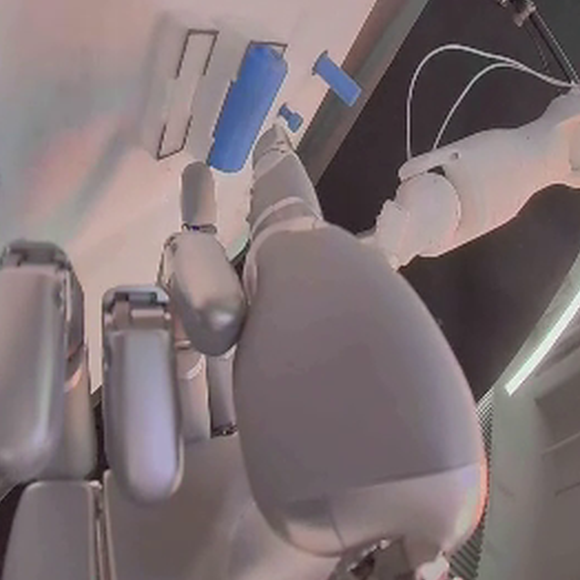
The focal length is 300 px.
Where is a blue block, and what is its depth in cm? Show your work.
Location: (249, 102)
Opposite edges: (227, 98), (267, 116)
Size in pixels = √((267 - 227)² + (116 - 98)²) = 44 px
Actual size ≈ 2.3 cm
Distance = focal length × actual size / size in pixels = 300 × 2.3 / 44 = 15.7 cm
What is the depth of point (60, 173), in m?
0.107
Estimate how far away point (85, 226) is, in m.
0.140
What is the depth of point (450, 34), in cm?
52.0
